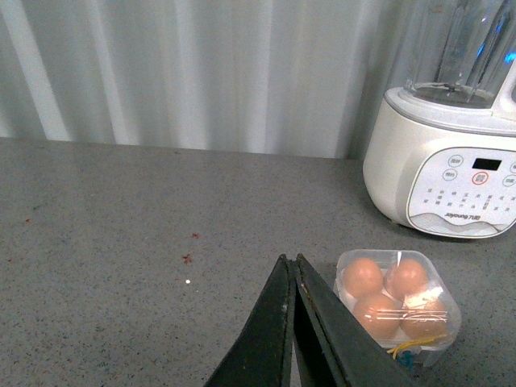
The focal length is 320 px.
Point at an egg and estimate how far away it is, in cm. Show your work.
Pixel: (363, 277)
Opposite edges: (342, 281), (381, 272)
Size in pixels = sqrt((381 - 342)^2 + (281 - 272)^2) = 40 px
Physical size ≈ 4.1 cm
Depth = focal length * physical size / size in pixels = 320 * 4.1 / 40 = 32.8 cm
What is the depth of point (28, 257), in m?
0.40
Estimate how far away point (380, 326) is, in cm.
28.7
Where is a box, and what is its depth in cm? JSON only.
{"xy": [401, 302], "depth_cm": 30.4}
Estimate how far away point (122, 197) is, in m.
0.53
